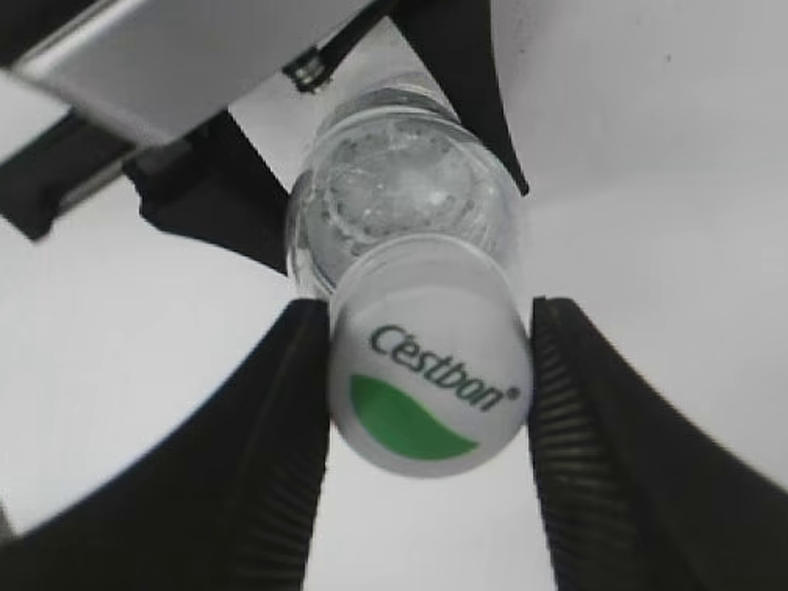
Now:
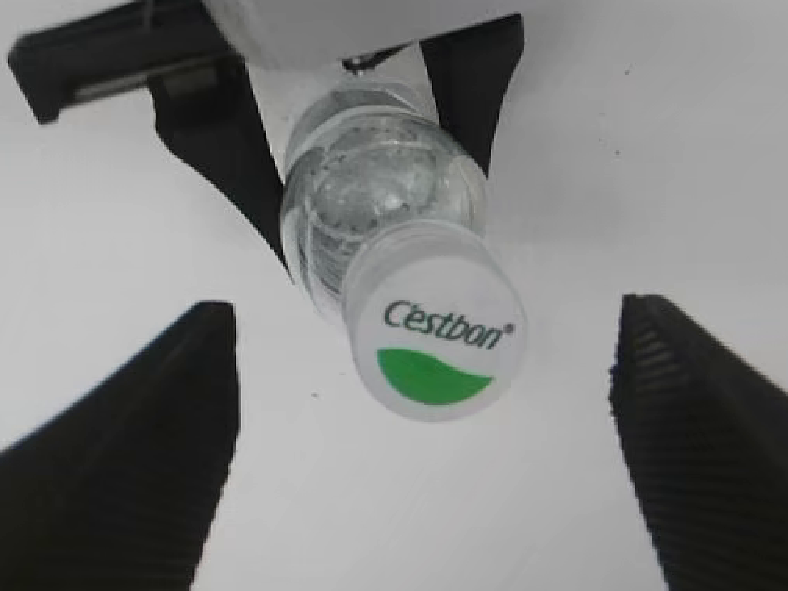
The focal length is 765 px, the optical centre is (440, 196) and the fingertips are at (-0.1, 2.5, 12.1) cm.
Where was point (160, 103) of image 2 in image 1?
[140, 186]
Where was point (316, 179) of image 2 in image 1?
[321, 203]
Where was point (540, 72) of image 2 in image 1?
out of view
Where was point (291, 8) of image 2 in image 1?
[134, 76]
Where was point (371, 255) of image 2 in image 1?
[344, 291]
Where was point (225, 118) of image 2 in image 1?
[203, 179]
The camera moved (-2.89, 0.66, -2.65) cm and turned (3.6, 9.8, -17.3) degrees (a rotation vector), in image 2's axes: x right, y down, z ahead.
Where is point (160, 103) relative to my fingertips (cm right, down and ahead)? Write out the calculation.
In image 1: (140, 186)
Lens distortion: small
Without the rotation = (140, 186) rotated by (-3.6, -9.8, 17.3) degrees = (-9, 118)
Parallax in x = -9 - 160 = -169 px
Pixels from centre = -9 - 440 = -449 px
Depth = (focal length * move right - pixels from centre * move ahead) / parallax = (765 * (-2.89) - (-449) * (-2.65)) / (-169) = (-2210.85 - 1189.85) / (-169) = -3400.7 / (-169) = 20.1 cm
Right of the camera = (x - centre x) * depth / focal length = (160 - 440) * 20.1 / 765 = -7.4 cm
Down from the camera = (y - centre y) * depth / focal length = (103 - 196) * 20.1 / 765 = -2.4 cm
Offset = (right, down, depth) - fingertips = (-7.4, -2.4, 20.1) - (-0.1, 2.5, 12.1) = (-7.3, -4.9, 8.0) cm
Is that point where the fingertips would close? no
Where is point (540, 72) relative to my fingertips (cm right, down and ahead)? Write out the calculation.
In image 1: out of view, so can't triangulate
Depth by eye ~ 31.0 cm
Right of the camera = (x - centre x) * depth / focal length = (540 - 440) * 31.0 / 765 = 4.1 cm
Down from the camera = (y - centre y) * depth / focal length = (72 - 196) * 31.0 / 765 = -5.0 cm
Offset = (right, down, depth) - fingertips = (4.1, -5.0, 31.0) - (-0.1, 2.5, 12.1) = (4.2, -7.5, 18.9) cm
Is that point where the fingertips would close? no
